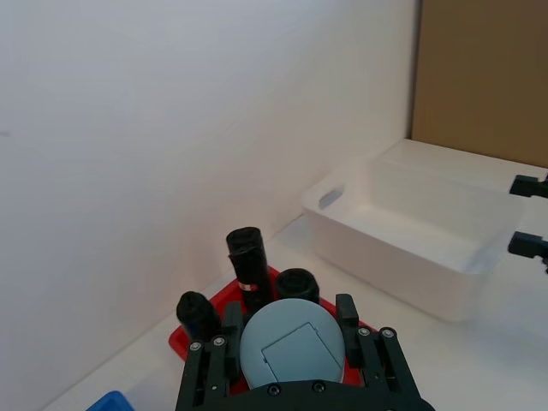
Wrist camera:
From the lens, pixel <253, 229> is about 44.8 cm away.
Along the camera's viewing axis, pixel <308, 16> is 57.0 cm out.
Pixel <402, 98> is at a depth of 88.1 cm.
